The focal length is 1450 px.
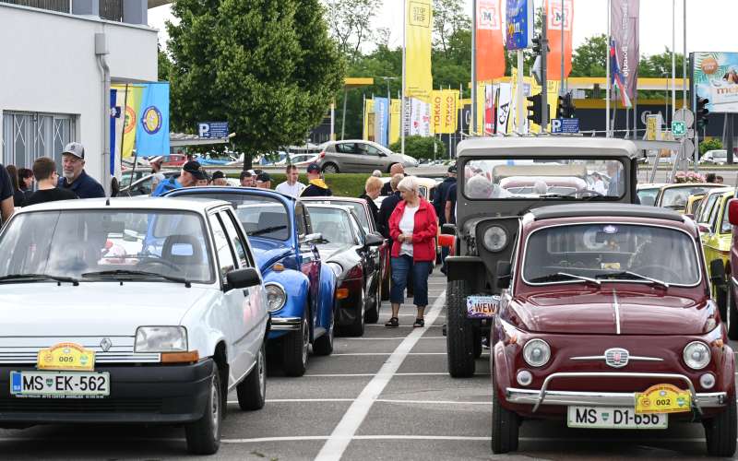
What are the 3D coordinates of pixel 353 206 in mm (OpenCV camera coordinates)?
(-205, -330, 19594)

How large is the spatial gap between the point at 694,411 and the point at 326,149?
55.1 meters

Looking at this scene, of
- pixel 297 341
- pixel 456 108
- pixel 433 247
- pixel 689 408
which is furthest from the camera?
pixel 456 108

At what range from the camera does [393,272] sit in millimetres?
17094

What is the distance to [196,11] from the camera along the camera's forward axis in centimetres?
4962

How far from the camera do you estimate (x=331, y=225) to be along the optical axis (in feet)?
57.8

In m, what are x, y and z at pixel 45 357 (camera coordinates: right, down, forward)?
(-1.75, 0.69, 7.86)

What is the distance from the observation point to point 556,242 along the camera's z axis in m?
9.70

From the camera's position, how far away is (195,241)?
9.16m

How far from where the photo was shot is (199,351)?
8.10 metres

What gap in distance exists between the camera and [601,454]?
8.68 m

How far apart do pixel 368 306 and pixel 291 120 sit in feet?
108

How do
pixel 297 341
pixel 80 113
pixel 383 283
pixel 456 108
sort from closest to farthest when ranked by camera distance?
pixel 297 341 < pixel 383 283 < pixel 80 113 < pixel 456 108

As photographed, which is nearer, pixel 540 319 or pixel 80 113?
pixel 540 319

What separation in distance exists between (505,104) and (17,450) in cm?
5034

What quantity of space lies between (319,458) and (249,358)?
4.67ft

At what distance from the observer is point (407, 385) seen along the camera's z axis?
1184 centimetres

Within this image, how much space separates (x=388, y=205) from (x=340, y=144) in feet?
143

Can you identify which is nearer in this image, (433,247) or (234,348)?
(234,348)

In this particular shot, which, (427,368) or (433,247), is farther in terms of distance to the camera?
(433,247)

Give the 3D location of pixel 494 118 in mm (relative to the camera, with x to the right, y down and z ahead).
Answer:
(5239, -4663, 60438)

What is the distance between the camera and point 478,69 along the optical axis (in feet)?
158

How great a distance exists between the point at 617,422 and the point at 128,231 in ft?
10.7
